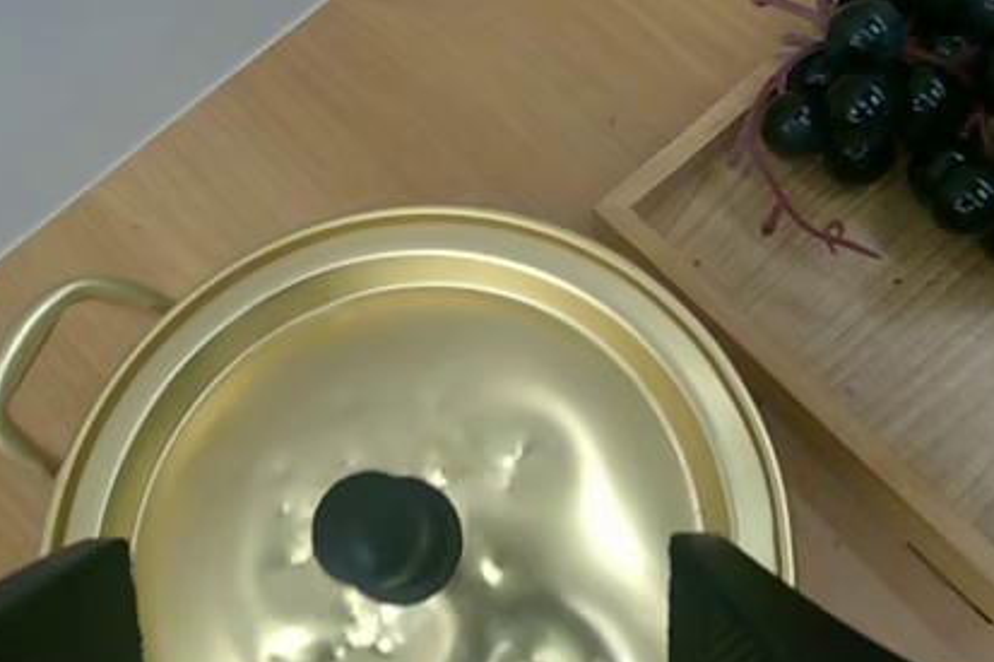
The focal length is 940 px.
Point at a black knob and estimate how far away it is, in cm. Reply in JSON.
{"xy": [383, 530], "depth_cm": 18.4}
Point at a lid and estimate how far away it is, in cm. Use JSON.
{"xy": [383, 615], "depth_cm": 20.2}
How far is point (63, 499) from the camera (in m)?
0.221
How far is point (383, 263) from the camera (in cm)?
23.6
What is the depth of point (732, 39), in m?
0.329
